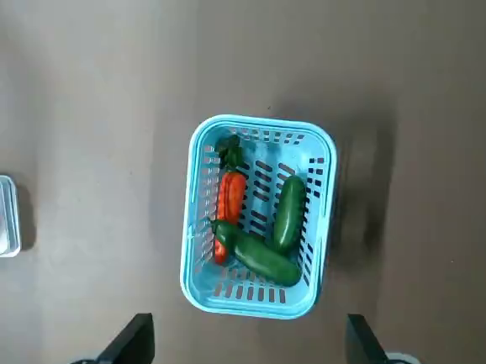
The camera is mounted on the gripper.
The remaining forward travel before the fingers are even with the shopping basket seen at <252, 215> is 443 mm.
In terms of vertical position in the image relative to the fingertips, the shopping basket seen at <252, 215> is further up.
